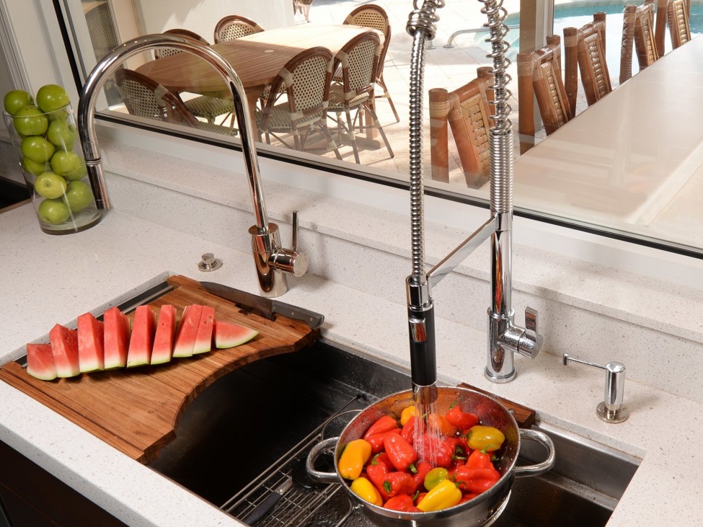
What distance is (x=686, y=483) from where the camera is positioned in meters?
0.92

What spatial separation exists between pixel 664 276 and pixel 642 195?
150mm

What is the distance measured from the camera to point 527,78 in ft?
4.08

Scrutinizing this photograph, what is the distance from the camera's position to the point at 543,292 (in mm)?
1144

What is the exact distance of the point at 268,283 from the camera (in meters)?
1.43

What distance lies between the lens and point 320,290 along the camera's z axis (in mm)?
1458

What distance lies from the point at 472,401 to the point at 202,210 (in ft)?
2.71

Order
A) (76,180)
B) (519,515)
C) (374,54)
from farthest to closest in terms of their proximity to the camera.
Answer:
(76,180), (374,54), (519,515)

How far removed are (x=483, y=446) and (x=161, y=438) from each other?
1.53 ft

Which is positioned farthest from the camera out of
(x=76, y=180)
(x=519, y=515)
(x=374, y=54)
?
(x=76, y=180)

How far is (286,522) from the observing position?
114 centimetres

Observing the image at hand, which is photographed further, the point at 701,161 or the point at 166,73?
the point at 166,73

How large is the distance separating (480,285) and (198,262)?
64 cm

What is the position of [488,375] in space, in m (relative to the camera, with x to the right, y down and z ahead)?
(0.21, 0.17, 1.15)

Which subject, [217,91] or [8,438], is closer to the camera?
[8,438]

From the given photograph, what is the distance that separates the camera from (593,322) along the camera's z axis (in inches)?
43.8

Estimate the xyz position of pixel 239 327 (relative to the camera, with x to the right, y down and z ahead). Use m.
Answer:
(-0.18, 0.11, 1.36)

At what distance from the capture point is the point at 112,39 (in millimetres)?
1893

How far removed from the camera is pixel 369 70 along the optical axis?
1.41 m

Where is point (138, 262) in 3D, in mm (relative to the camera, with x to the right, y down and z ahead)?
(-426, -2, 1650)

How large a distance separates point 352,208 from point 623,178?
0.51m

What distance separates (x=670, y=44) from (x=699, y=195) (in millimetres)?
232

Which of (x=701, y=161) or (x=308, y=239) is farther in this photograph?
(x=308, y=239)
